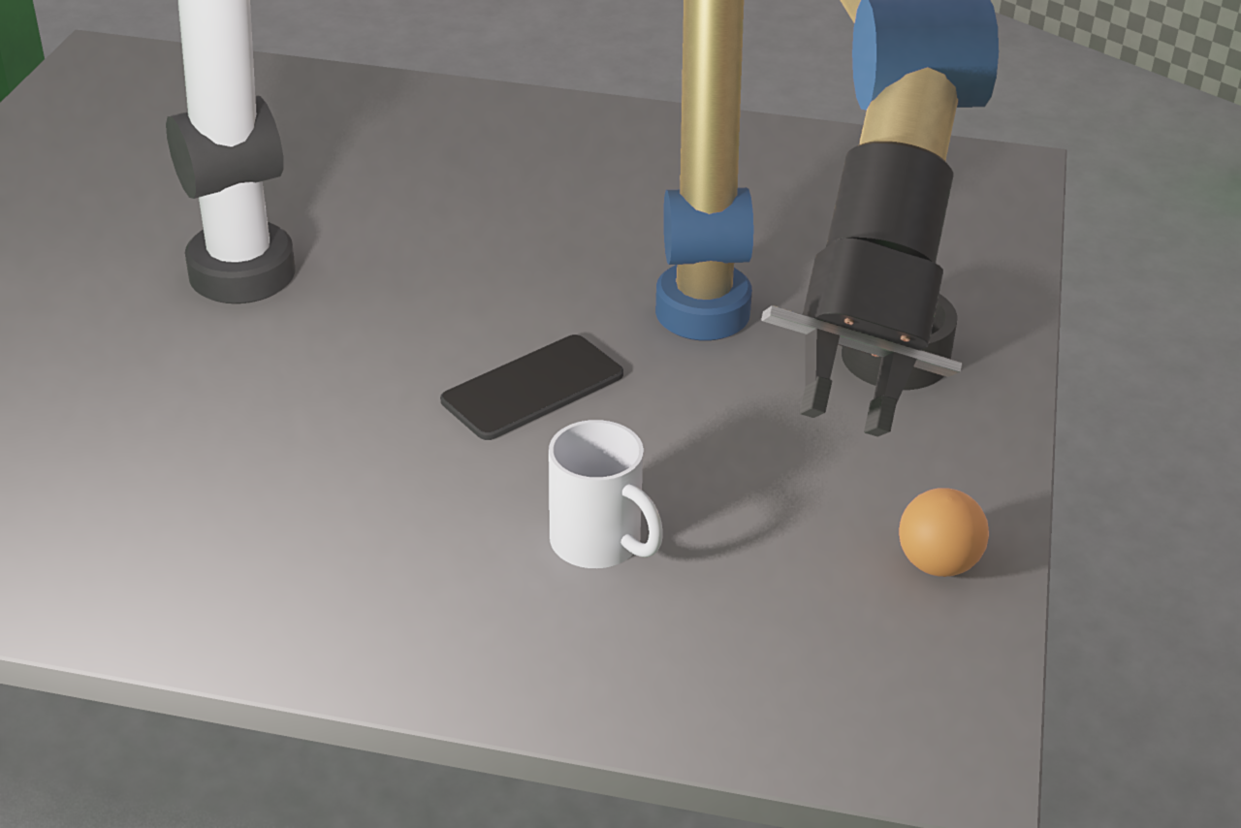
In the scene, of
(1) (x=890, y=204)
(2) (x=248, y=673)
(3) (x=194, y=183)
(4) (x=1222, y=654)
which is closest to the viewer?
(1) (x=890, y=204)

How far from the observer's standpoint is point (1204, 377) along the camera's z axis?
3.092m

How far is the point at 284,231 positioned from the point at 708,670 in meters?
0.642

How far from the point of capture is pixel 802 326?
0.991 meters

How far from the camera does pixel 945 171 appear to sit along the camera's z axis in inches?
39.58

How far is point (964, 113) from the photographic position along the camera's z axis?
3818mm

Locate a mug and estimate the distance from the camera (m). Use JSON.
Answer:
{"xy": [602, 504], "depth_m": 1.309}

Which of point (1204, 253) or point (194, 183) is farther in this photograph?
point (1204, 253)

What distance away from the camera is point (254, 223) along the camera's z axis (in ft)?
5.217

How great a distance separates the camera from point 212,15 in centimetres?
142.6

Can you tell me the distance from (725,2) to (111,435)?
2.022 ft

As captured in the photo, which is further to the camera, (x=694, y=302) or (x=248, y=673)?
(x=694, y=302)

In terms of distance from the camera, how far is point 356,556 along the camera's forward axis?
1354mm

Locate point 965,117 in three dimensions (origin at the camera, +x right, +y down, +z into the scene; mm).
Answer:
(741, -637, 3804)

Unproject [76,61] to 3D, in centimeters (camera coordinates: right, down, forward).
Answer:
(-60.7, -39.3, 197.3)

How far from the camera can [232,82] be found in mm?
1481

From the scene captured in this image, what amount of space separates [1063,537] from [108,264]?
5.386 feet

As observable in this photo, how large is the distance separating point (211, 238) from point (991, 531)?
735mm
